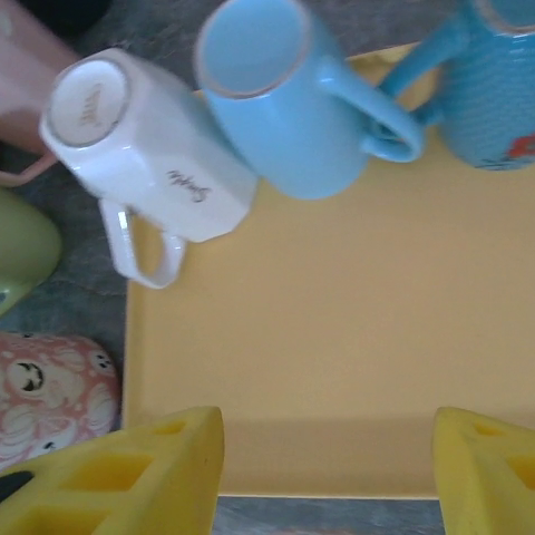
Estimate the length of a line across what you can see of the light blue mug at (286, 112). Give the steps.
True size ≈ 7.3 cm
Edges: (243, 155), (343, 58)
Apparent size = √((343 - 243)² + (155 - 58)²) = 139 px
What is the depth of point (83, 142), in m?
0.200
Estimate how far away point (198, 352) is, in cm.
28.7
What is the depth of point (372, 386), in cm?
25.6
